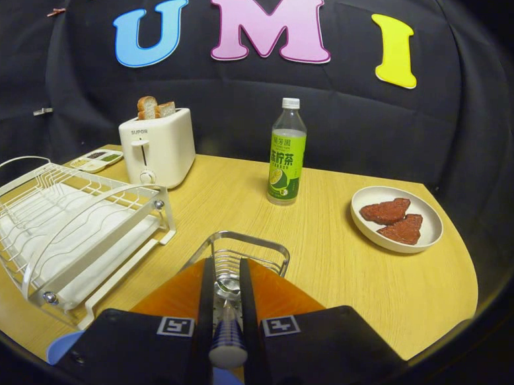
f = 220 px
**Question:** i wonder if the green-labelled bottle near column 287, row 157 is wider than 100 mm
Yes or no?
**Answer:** no

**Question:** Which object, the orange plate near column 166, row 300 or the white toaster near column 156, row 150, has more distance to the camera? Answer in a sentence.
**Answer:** Checking the orange plate near column 166, row 300 against the white toaster near column 156, row 150, the farther from the camera turns out to be the white toaster.

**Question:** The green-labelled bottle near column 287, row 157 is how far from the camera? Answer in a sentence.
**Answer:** Seen from the camera, the green-labelled bottle near column 287, row 157 lies at a depth of 34.4 cm.

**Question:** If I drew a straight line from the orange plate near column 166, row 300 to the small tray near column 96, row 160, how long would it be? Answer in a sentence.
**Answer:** The small tray near column 96, row 160 lies at a distance from the orange plate near column 166, row 300 of about 63.0 cm.

